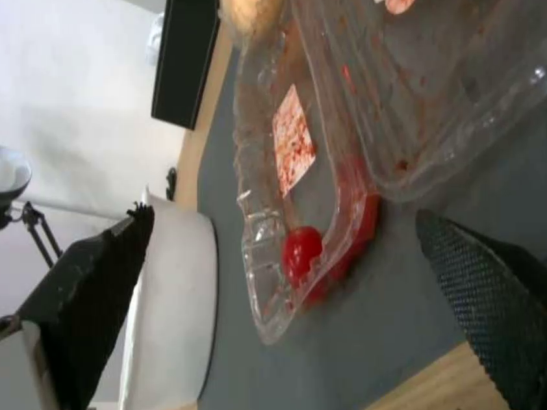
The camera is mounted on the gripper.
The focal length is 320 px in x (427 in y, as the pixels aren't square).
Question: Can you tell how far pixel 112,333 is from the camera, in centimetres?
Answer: 9.2

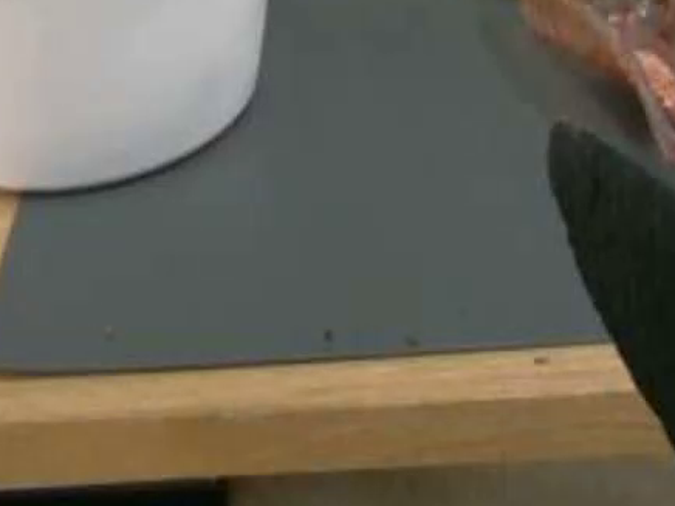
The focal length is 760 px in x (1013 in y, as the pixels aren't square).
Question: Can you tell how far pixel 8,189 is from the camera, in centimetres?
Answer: 32.1

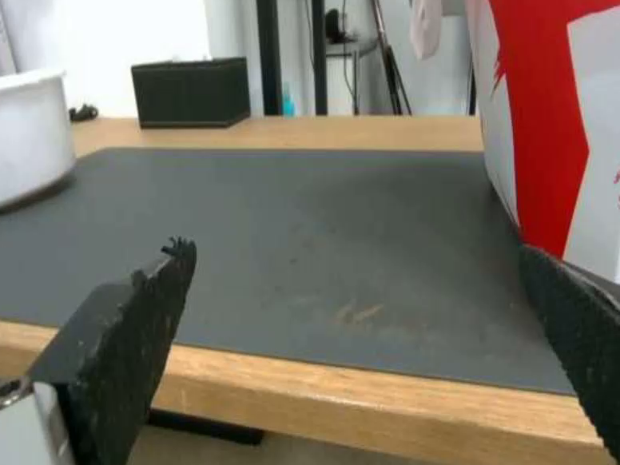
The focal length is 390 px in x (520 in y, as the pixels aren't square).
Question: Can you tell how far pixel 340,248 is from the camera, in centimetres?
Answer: 33.5

